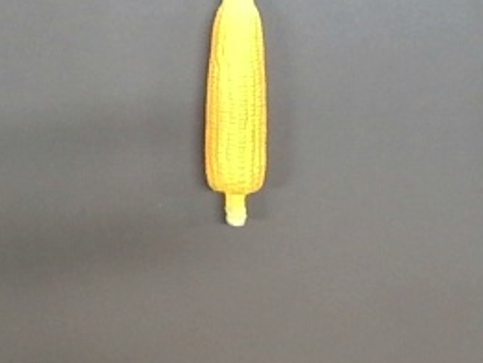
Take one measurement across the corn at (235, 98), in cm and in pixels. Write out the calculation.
Physical size ≈ 4.6 cm
Opposite edges: (208, 98), (265, 98)
Size in pixels = 265 − 208 = 57 px
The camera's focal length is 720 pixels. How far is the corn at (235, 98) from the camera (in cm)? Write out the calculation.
Depth = focal length × physical size / size in pixels = 720 × 4.6 / 57 = 58.1 cm
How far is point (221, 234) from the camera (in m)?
0.638
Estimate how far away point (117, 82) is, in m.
0.613
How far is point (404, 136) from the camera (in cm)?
62.3
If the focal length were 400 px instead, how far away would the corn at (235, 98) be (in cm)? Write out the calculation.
Depth = focal length × physical size / size in pixels = 400 × 4.6 / 57 = 32.3 cm
